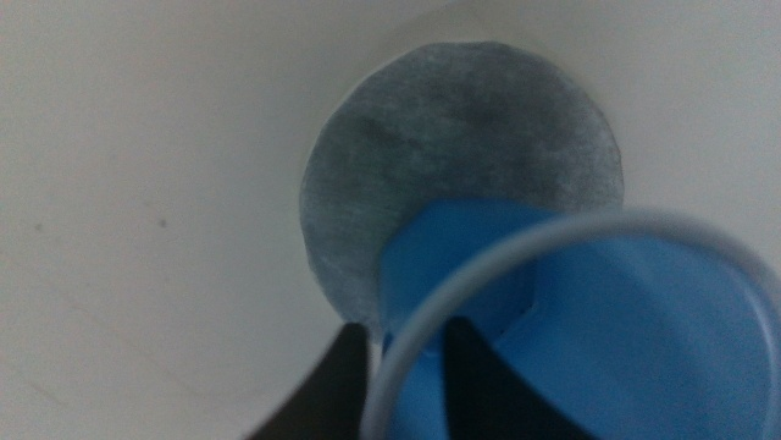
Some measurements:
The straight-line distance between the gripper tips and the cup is 78 millimetres.
